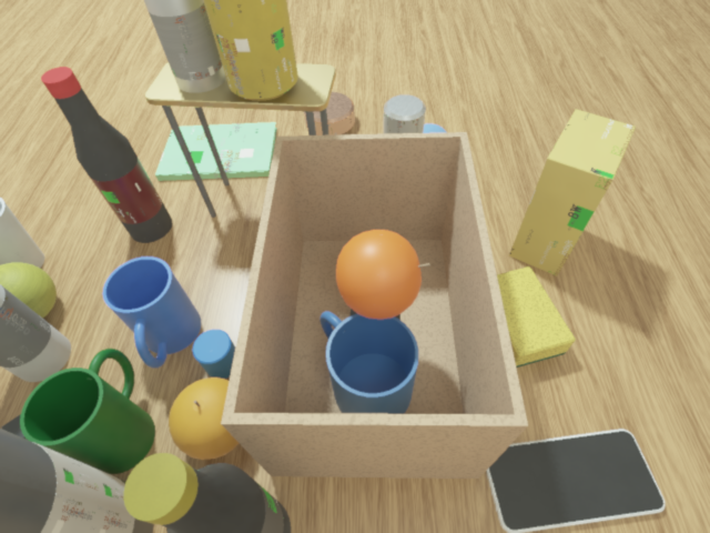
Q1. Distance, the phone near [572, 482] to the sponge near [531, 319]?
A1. 160mm.

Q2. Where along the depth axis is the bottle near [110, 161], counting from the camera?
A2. 501mm.

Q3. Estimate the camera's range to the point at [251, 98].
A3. 460mm.

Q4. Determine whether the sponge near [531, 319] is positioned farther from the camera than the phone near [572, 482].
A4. Yes.

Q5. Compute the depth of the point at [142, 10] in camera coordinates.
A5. 1038mm.

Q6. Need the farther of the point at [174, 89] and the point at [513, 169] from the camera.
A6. The point at [513, 169].

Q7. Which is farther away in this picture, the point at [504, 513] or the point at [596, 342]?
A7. The point at [596, 342].

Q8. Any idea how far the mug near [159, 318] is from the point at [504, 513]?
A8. 381mm.

